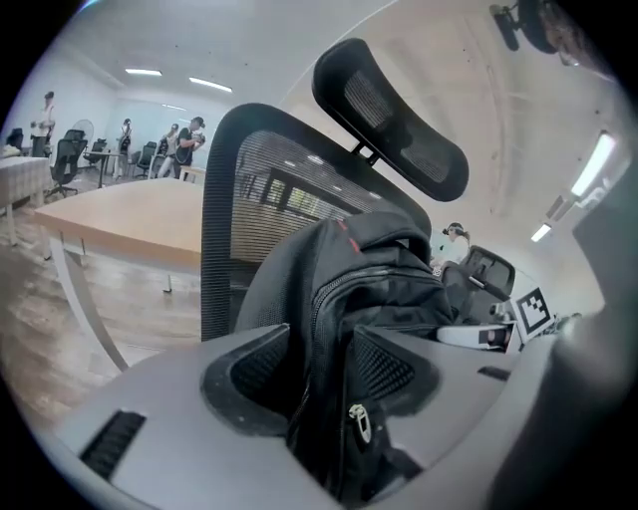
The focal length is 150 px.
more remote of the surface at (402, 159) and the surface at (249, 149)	The surface at (402, 159).
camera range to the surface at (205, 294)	17 centimetres.
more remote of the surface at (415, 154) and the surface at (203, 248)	The surface at (415, 154).
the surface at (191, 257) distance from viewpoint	19 centimetres.
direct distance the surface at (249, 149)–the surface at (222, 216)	10 centimetres.
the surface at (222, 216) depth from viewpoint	18 centimetres.
